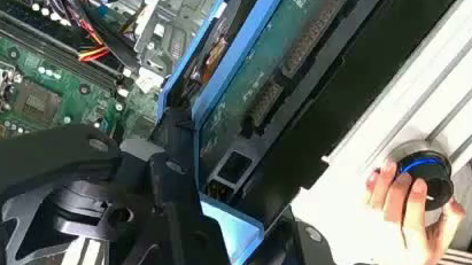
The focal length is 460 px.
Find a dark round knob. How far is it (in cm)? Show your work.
Location: (426, 164)
Edges: (412, 153), (449, 199)
Span in pixels = sqrt((449 - 412)^2 + (199 - 153)^2) = 59 px
True span ≈ 6.1 cm
Depth = focal length * true span / span in pixels = 460 * 6.1 / 59 = 47.6 cm
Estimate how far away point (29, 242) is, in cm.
10.2
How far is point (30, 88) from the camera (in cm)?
46.2
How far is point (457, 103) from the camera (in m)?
0.478
